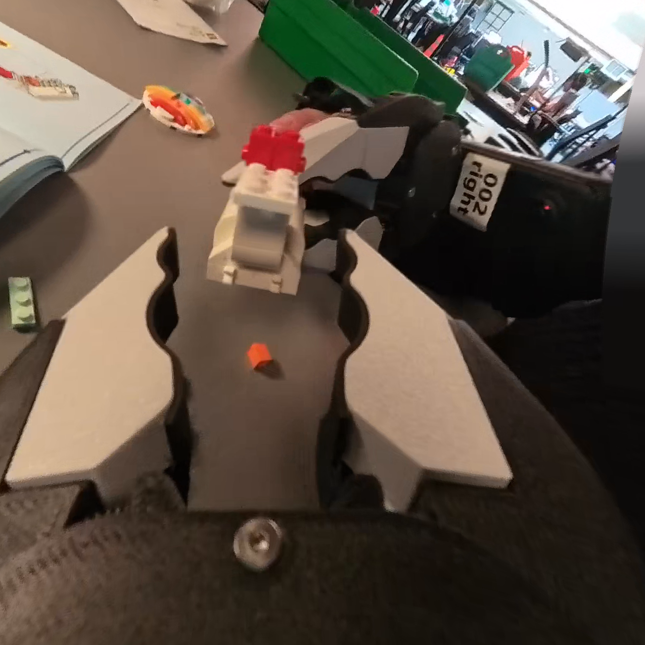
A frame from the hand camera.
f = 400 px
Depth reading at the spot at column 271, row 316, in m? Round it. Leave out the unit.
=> 0.24
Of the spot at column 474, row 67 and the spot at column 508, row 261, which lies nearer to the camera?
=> spot at column 508, row 261
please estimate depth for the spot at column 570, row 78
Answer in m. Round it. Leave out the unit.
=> 4.49
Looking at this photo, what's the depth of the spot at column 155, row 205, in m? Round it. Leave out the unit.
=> 0.23
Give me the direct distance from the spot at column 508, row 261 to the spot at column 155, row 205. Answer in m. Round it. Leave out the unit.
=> 0.23
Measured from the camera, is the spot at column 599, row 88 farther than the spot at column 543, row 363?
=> yes
